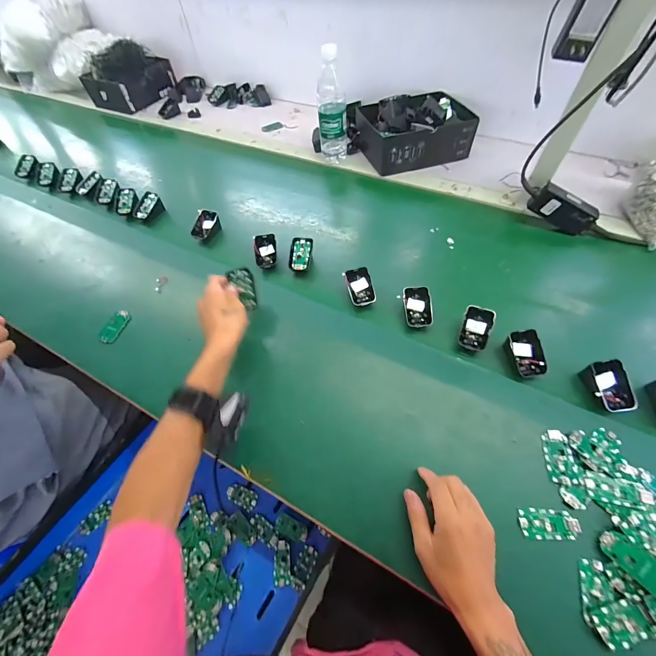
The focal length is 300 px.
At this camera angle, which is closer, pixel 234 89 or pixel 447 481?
pixel 447 481

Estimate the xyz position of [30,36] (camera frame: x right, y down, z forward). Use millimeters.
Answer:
(-1017, -997, 1041)

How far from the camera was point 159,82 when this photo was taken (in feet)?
3.524

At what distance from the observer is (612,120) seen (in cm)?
77.5

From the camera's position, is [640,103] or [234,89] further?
[234,89]

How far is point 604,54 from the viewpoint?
17.65 inches

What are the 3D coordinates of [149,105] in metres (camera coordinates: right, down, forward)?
(-0.619, -0.771, 1.058)

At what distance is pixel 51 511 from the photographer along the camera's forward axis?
545 mm

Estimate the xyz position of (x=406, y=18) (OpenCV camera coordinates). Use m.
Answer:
(0.202, -0.798, 0.786)

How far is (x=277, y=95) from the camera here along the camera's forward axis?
103.6 cm

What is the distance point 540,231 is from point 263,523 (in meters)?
0.816

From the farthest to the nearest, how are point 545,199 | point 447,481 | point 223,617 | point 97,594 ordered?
point 545,199 → point 223,617 → point 447,481 → point 97,594

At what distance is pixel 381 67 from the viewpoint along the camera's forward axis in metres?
0.878

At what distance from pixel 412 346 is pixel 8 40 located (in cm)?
167.3

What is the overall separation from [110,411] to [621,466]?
837 mm

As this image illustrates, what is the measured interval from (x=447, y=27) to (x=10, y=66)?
1.529 m

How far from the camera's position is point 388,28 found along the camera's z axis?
2.677 feet

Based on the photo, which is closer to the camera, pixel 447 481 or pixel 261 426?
pixel 447 481

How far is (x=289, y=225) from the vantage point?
2.271 ft

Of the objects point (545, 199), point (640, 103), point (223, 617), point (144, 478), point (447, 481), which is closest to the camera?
point (144, 478)

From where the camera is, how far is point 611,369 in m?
0.436

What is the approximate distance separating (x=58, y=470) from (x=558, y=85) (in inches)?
48.38

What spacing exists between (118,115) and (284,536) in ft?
4.573
